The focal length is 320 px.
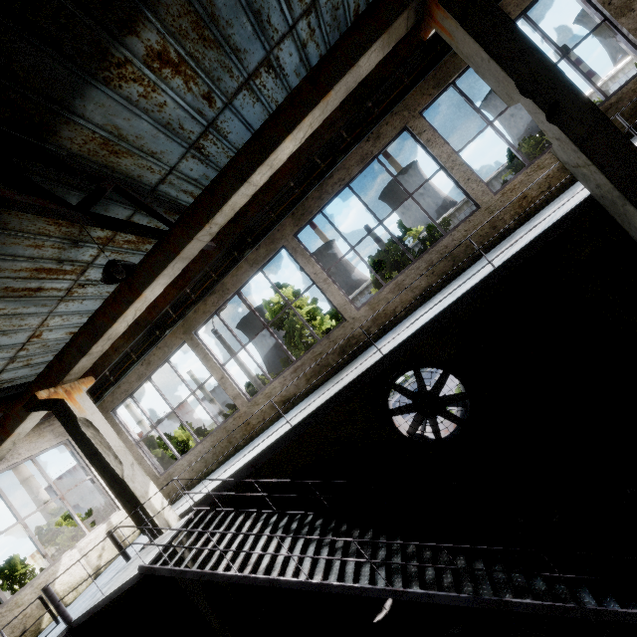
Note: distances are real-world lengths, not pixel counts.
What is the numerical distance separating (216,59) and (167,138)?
157 cm

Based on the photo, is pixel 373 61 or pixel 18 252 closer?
pixel 373 61

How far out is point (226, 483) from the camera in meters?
6.77

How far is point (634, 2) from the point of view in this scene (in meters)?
6.38

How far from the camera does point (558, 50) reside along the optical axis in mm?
6781

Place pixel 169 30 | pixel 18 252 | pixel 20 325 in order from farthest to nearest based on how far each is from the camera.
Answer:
pixel 20 325 > pixel 18 252 > pixel 169 30

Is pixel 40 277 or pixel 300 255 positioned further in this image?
pixel 300 255

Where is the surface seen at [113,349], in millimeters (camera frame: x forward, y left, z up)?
(9992, 6417, -984)

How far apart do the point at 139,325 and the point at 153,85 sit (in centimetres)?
680

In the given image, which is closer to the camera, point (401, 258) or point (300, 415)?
point (300, 415)

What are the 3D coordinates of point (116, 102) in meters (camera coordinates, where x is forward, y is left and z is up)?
(4.71, 2.98, 3.20)

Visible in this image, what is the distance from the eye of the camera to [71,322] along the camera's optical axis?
8320 mm

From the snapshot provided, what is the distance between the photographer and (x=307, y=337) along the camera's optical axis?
2616cm

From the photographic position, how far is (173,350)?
955 cm

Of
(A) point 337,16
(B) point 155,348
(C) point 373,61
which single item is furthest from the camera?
(B) point 155,348

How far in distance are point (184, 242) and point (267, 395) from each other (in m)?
4.92

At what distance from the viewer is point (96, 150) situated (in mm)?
5094

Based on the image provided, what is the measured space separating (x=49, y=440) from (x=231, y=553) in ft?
25.0

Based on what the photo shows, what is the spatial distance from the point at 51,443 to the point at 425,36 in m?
13.0

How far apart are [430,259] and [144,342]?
8453mm

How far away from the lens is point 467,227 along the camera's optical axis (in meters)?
7.44

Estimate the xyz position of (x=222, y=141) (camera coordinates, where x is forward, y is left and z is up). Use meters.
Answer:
(6.75, 2.04, 3.74)

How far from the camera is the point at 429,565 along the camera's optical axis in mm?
3832
